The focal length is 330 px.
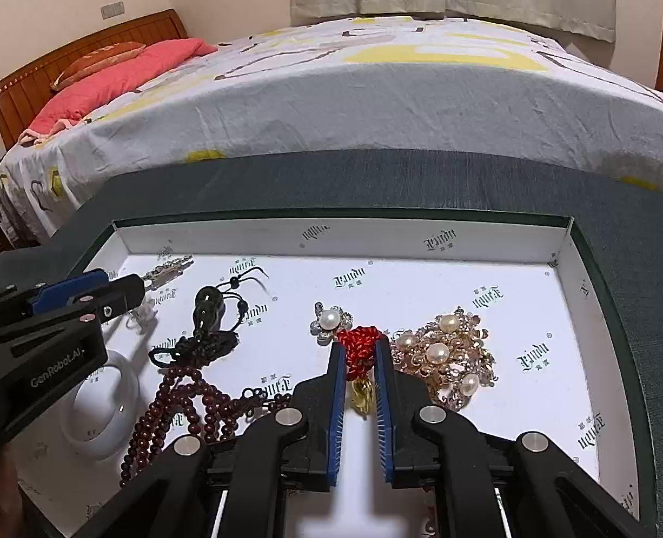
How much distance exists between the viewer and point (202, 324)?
16.9 centimetres

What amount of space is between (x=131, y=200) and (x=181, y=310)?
26.7cm

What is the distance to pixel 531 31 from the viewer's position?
105.7 cm

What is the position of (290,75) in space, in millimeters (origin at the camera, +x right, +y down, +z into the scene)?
(-55, -235, 354)

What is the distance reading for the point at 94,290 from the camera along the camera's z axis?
130 mm

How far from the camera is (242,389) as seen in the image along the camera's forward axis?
0.492 feet

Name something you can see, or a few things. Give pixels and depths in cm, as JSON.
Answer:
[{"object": "yellow pendant", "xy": [363, 394], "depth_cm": 12.9}, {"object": "red knotted charm", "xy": [360, 348], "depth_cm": 12.5}]

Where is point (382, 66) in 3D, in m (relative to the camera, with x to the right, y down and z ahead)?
(0.051, -0.223, 0.314)

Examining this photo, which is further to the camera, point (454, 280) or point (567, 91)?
point (567, 91)

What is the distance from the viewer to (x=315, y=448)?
71 millimetres

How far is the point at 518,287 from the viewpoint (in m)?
0.163

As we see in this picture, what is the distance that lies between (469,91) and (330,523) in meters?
0.371

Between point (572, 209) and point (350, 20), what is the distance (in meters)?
1.545

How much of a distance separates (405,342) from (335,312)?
4.0 cm

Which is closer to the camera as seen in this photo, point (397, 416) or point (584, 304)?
point (397, 416)

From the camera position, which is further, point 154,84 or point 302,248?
point 154,84

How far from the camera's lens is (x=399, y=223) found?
178 millimetres

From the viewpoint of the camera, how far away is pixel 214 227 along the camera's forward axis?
0.688 feet
